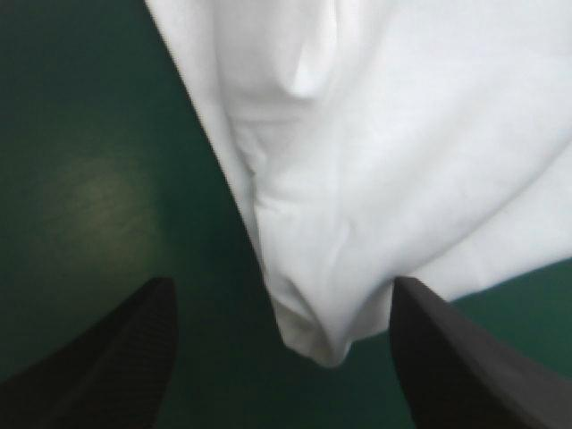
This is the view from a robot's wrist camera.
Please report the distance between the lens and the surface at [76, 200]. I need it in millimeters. Close to 144 mm.
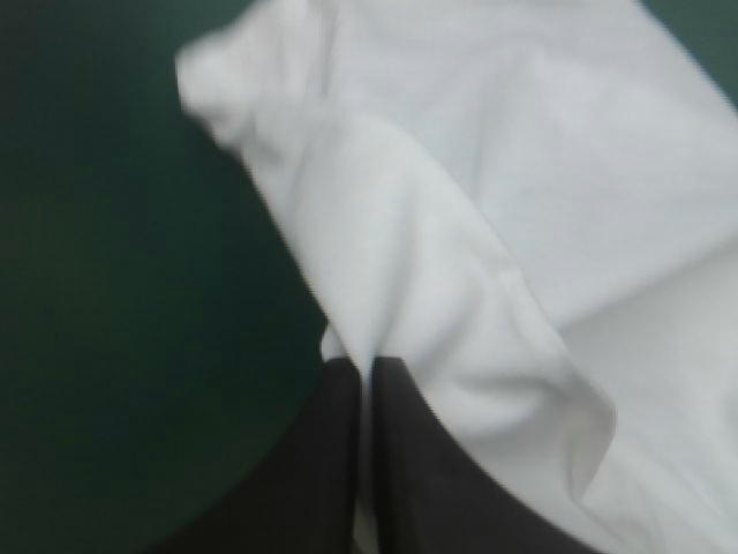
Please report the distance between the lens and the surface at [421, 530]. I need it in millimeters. Close to 62 mm.
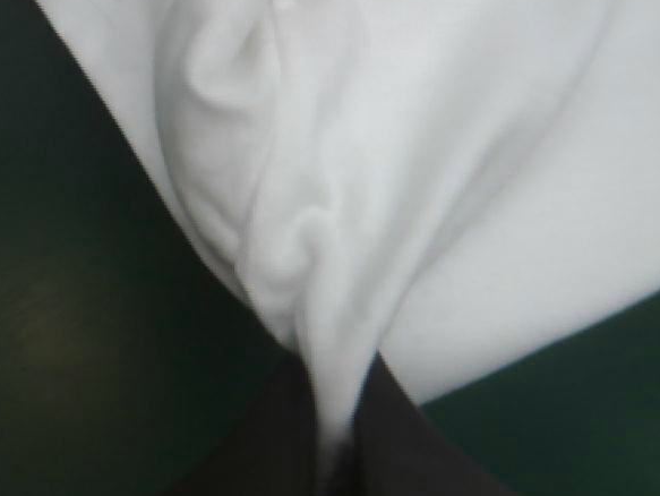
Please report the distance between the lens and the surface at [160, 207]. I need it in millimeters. Close to 197 mm.
